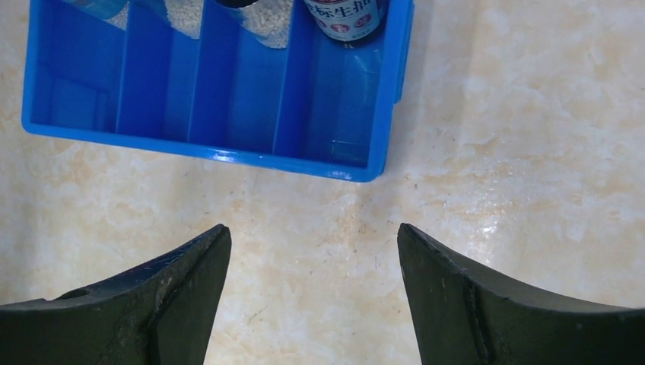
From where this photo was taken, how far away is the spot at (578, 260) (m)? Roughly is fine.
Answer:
0.27 metres
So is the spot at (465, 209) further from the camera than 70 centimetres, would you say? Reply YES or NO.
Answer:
NO
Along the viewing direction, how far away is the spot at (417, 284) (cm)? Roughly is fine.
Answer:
12 centimetres
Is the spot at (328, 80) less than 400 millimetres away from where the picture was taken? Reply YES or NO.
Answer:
YES
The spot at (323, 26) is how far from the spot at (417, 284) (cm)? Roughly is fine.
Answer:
23 centimetres
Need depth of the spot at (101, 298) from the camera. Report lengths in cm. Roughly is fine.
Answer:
7 centimetres
